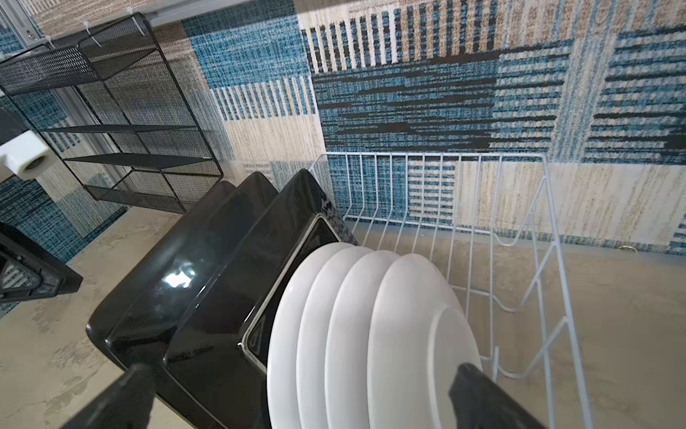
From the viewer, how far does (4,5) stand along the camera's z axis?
0.551m

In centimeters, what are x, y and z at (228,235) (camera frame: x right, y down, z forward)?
(-11.4, 1.9, 29.4)

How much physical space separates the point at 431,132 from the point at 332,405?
0.386 meters

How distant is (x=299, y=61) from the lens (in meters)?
0.475

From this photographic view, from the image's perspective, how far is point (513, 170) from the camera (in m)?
0.478

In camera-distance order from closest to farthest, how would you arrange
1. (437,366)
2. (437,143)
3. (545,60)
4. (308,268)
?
1. (437,366)
2. (308,268)
3. (545,60)
4. (437,143)

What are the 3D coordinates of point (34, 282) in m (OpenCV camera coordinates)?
(-0.238, 0.049, 0.208)

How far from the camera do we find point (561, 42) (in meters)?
0.375

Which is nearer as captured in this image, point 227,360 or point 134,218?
point 227,360

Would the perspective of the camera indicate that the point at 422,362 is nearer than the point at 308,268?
Yes

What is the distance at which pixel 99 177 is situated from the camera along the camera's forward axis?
725mm

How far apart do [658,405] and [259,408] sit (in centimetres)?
37.1

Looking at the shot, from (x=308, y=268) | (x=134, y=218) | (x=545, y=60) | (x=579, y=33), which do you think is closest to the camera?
(x=308, y=268)

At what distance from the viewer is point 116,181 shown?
0.742 meters

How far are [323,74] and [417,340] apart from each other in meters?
0.388

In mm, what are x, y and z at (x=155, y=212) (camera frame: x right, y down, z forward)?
(-491, -6, 748)

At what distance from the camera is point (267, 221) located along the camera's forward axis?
10.57 inches

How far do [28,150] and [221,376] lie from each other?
9.44 inches

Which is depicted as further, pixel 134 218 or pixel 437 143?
pixel 134 218

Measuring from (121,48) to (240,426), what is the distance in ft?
1.953

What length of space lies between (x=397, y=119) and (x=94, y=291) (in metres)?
0.651

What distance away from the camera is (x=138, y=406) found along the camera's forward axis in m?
0.083

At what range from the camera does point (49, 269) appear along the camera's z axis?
8.29 inches
